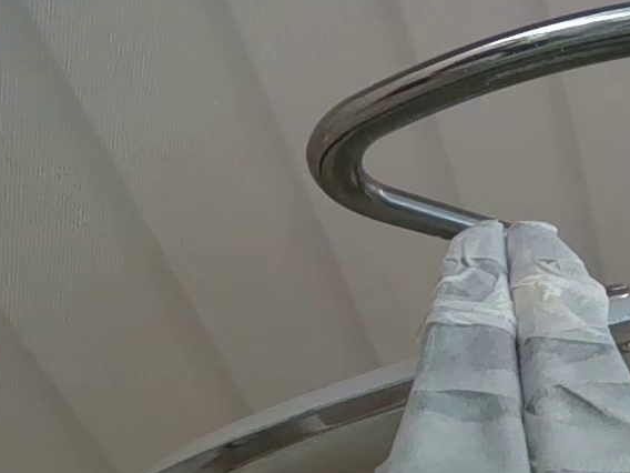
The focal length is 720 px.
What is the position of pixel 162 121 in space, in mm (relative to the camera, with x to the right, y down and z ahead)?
(-66, -51, 349)

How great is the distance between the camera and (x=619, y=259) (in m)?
0.440

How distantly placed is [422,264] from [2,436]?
238 millimetres

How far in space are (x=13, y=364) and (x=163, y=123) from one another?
0.475 ft

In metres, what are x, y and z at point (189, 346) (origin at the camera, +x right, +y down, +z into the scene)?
(-0.066, 0.060, 0.405)

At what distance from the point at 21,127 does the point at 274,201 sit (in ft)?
0.373

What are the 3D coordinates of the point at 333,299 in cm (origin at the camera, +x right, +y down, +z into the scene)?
(1.1, 3.5, 41.0)

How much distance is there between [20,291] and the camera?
371 mm

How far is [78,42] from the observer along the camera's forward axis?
32.8 centimetres

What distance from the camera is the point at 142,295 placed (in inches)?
15.21

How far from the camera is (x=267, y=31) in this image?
1.118ft

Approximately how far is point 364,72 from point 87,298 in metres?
0.175

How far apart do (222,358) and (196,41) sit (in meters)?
0.169

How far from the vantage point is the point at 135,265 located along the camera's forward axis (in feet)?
1.238

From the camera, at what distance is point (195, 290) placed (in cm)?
39.1

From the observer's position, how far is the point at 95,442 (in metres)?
0.417

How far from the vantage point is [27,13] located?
1.050ft

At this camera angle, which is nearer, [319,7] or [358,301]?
[319,7]

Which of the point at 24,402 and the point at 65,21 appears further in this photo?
the point at 24,402

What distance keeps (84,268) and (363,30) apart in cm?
17.4

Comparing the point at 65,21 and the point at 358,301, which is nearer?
the point at 65,21
